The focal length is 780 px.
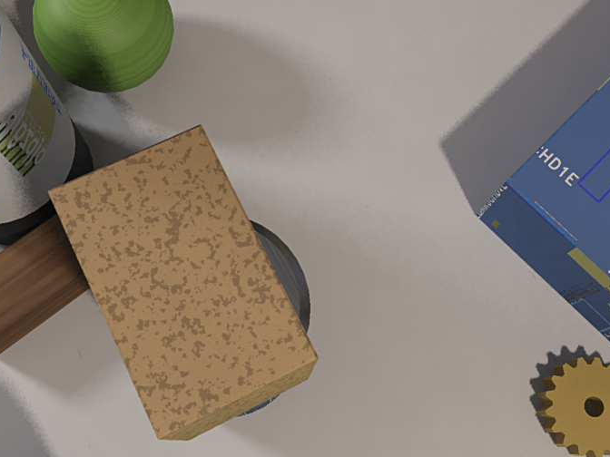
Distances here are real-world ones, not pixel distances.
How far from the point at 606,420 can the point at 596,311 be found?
0.053 metres

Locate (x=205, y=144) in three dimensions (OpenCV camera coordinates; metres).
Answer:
(-0.028, -0.024, 0.223)

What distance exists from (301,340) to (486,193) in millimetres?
238

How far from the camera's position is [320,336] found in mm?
397

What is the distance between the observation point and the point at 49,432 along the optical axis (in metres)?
0.380

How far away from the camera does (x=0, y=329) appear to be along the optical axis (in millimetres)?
363

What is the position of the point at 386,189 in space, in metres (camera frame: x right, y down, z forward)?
(0.044, -0.021, 0.419)

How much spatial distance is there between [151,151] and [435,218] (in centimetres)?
22.5

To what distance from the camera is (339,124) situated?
428 millimetres

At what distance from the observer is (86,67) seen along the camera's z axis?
0.381m

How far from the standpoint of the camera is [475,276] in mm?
408

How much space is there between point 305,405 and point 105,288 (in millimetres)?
198

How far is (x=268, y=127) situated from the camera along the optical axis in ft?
1.398

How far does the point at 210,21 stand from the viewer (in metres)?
0.442
